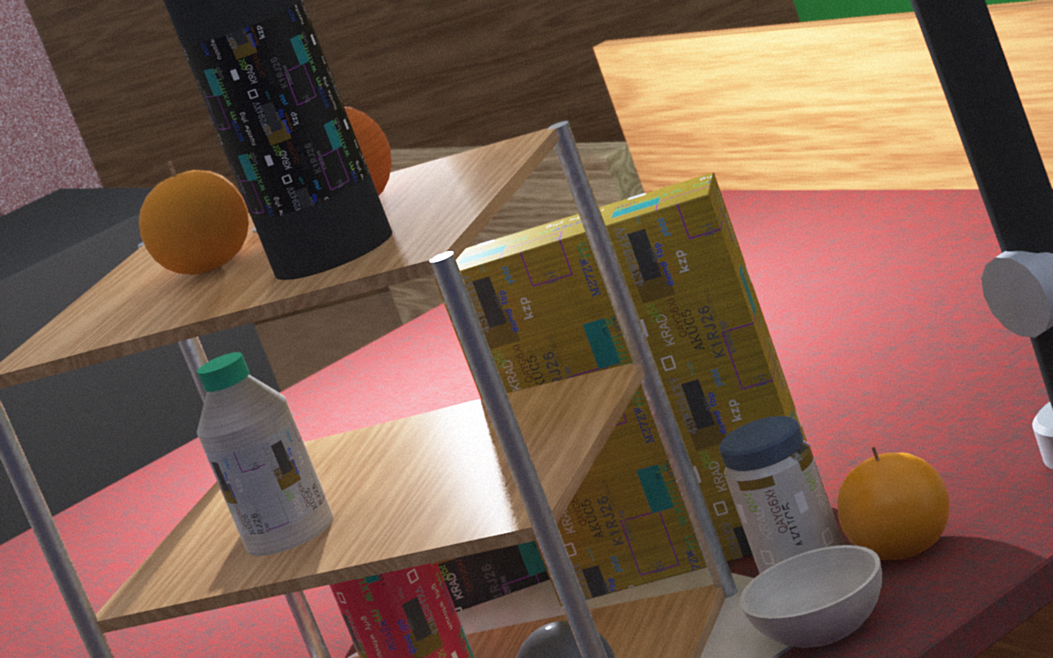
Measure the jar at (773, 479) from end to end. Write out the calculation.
True span: about 9.5 cm
Endpoints: (753, 421), (799, 554)
Apparent span = sqrt((799 - 753)^2 + (554 - 421)^2) = 141 px
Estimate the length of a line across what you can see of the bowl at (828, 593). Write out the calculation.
True span: about 8.8 cm
Endpoints: (749, 620), (881, 576)
Apparent span = sqrt((881 - 749)^2 + (620 - 576)^2) = 139 px
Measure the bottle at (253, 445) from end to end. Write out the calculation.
True span: about 12.8 cm
Endpoints: (217, 358), (295, 546)
Apparent span = sqrt((295 - 217)^2 + (546 - 358)^2) = 204 px
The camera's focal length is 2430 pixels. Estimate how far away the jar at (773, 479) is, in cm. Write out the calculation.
Depth = focal length * true span / apparent span = 2430 * 9.5 / 141 = 163.7 cm
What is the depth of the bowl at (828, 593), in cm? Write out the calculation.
Depth = focal length * true span / apparent span = 2430 * 8.8 / 139 = 153.8 cm
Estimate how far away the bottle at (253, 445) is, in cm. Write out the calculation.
Depth = focal length * true span / apparent span = 2430 * 12.8 / 204 = 152.5 cm
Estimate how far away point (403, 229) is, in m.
1.462
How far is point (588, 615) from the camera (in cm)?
142.3
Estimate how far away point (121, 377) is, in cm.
286.1
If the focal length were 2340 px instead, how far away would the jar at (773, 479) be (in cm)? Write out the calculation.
Depth = focal length * true span / apparent span = 2340 * 9.5 / 141 = 157.7 cm
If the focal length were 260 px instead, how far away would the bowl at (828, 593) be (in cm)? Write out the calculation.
Depth = focal length * true span / apparent span = 260 * 8.8 / 139 = 16.5 cm
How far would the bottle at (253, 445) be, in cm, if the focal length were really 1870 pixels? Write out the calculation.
Depth = focal length * true span / apparent span = 1870 * 12.8 / 204 = 117.3 cm
